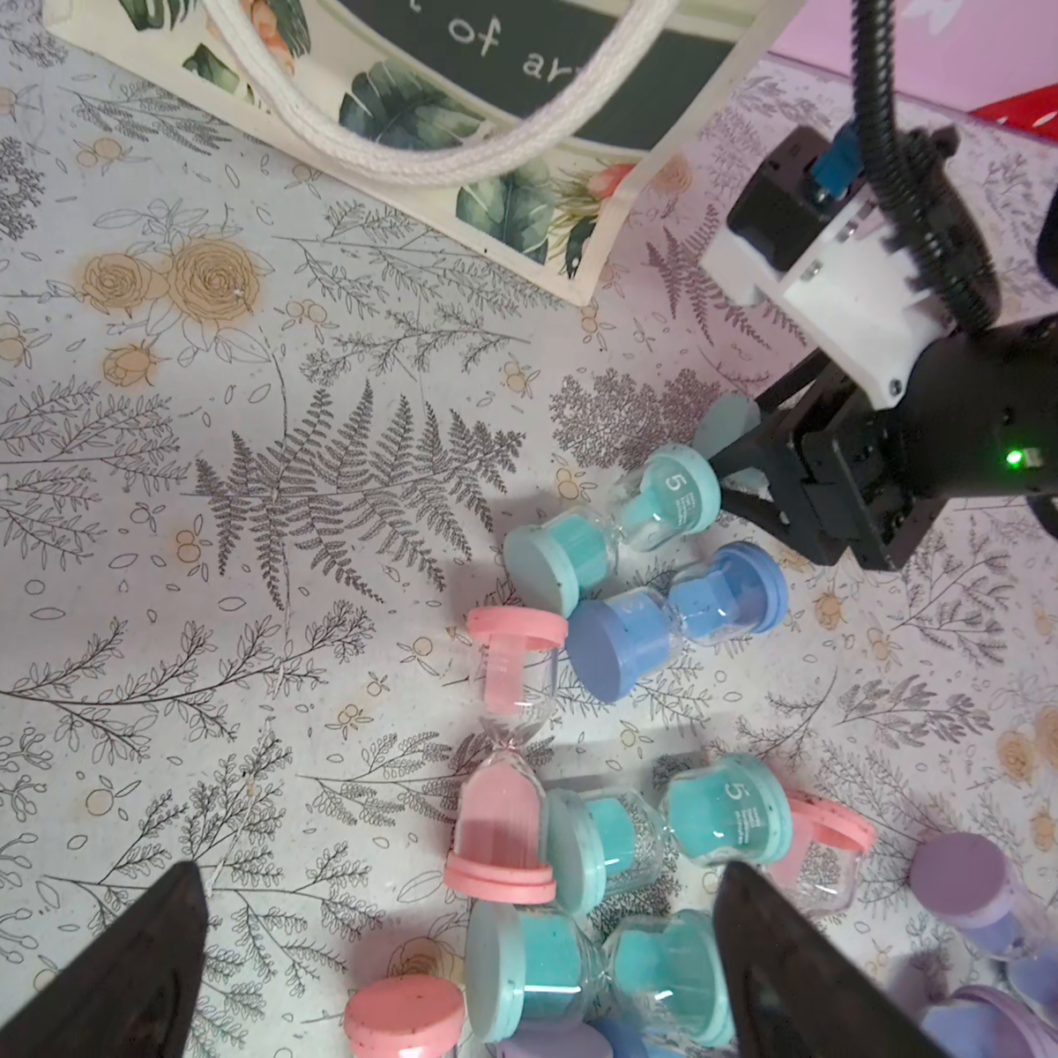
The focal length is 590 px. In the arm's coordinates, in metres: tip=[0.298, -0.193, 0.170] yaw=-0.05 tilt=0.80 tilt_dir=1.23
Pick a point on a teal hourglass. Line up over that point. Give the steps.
Teal hourglass: at (678, 495)
Where the gripper would land: (357, 796)
Gap right in the image ≈ 0.130 m
Gap up in the image ≈ 0.117 m
Image right, in the arm's axes = (cos(yaw), sin(yaw)) = (cos(-0.05), sin(-0.05)) = (0.999, -0.050)
Image up, in the arm's axes = (-sin(yaw), cos(yaw)) = (0.050, 0.999)
Move = gap right * image right + gap up * image up = 0.130 * (0.999, -0.050) + 0.117 * (0.050, 0.999) = (0.136, 0.110) m
New position = tip + move = (0.298, -0.193) + (0.136, 0.110) = (0.434, -0.083) m
Distance to move = sqrt(0.136^2 + 0.110^2) = 0.175 m
Lined up before moving (within 0.02 m)? 0.175 >= 0.02, so no
